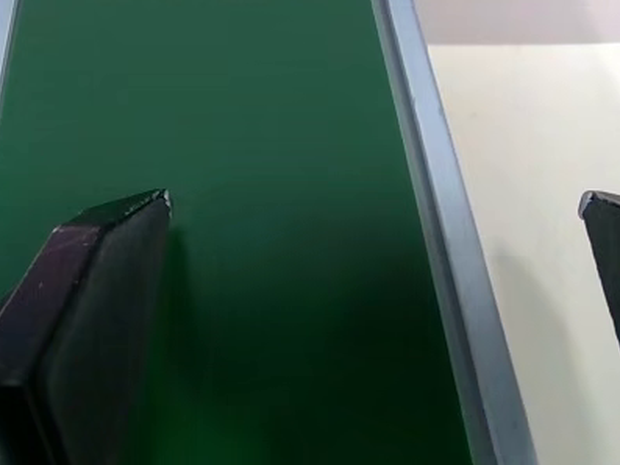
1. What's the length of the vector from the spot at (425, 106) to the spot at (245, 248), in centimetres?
about 4 centimetres
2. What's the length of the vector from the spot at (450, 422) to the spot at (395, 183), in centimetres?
about 4 centimetres
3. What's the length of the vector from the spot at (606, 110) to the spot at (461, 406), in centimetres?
about 12 centimetres
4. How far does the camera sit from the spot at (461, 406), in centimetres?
about 9 centimetres
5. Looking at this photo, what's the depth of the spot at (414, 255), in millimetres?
about 105 millimetres
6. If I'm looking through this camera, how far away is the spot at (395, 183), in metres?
about 0.11 metres
